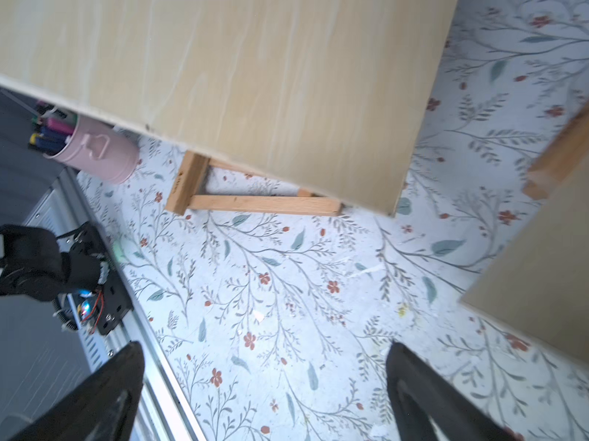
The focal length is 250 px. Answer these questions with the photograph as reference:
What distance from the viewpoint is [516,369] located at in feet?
0.79

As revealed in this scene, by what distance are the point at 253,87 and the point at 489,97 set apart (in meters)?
0.31

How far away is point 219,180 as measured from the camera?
1.288ft

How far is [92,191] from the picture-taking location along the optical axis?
0.48 meters

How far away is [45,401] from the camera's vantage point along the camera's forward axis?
38.6 cm

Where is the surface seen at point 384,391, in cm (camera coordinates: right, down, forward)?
(8.8, 16.1, 26.4)

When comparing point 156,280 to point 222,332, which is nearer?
point 222,332

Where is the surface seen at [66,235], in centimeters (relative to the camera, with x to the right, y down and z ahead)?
(-40.8, 2.4, 39.8)

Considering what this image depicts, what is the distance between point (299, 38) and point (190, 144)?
0.250 feet

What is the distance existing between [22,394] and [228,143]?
0.65m

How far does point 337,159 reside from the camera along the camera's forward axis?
0.466ft

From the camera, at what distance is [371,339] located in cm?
27.8

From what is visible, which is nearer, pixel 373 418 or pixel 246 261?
pixel 373 418

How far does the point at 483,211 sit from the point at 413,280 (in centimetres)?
9.6

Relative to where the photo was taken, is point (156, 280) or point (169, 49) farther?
point (156, 280)

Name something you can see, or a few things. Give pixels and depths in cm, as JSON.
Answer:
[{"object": "board", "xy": [230, 84], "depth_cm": 11.6}]

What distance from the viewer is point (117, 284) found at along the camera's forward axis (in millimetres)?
392

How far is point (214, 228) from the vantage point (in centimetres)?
37.2
